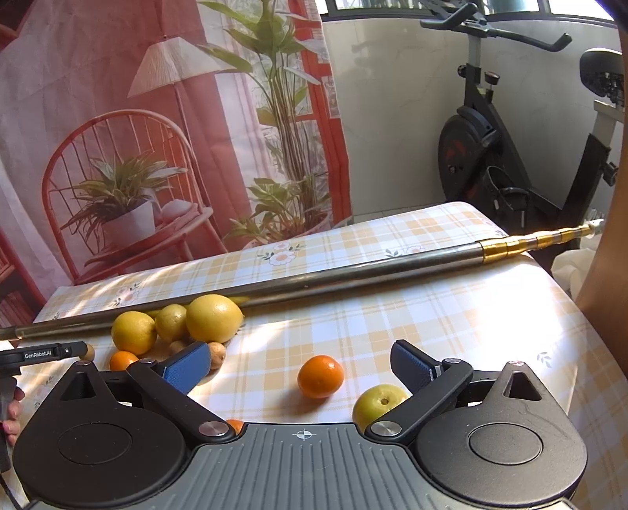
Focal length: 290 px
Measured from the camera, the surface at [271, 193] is 85 cm away.
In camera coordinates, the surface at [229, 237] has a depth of 84 cm.
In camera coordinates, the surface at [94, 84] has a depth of 43 cm.
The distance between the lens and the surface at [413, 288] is 32 cm.
